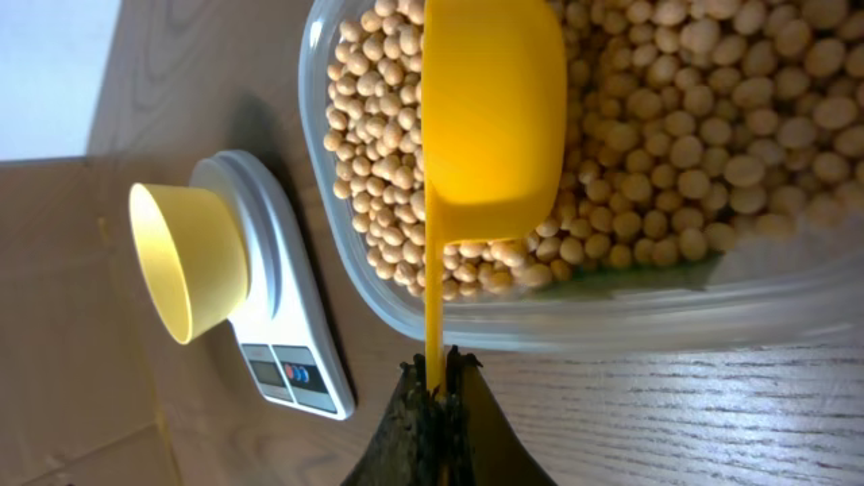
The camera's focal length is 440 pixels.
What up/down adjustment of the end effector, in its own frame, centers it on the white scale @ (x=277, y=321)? Down 5.0 inches.
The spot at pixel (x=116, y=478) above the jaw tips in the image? No.
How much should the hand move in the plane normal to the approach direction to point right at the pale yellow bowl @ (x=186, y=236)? Left 6.0 inches, then down 1.6 inches.
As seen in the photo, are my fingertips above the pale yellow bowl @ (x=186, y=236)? No.
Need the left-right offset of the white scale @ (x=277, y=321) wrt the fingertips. Left 4.6 inches.
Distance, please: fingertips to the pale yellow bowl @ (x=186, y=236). 9.4 inches.
